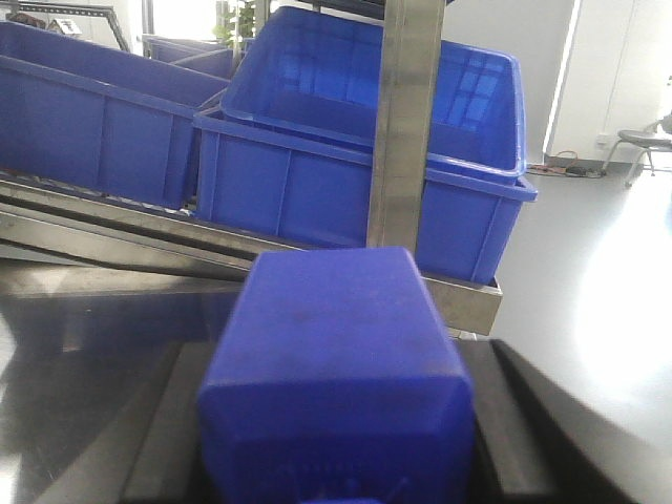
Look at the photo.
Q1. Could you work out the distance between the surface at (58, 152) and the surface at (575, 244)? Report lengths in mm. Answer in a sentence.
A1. The distance separating the surface at (58, 152) and the surface at (575, 244) is roughly 2547 millimetres.

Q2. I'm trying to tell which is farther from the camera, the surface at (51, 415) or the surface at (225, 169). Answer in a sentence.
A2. Of the surface at (51, 415) and the surface at (225, 169), the more remote from the camera is the surface at (225, 169).

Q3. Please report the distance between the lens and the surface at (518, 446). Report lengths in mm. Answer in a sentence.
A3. The surface at (518, 446) lies at roughly 79 millimetres from the camera.

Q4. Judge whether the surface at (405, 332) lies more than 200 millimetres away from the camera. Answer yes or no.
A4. No.

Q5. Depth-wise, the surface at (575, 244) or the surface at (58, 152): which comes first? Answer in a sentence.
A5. Of the surface at (575, 244) and the surface at (58, 152), the camera is closer to the surface at (58, 152).

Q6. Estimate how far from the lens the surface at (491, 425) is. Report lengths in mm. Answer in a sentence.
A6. The depth of the surface at (491, 425) is 83 millimetres.

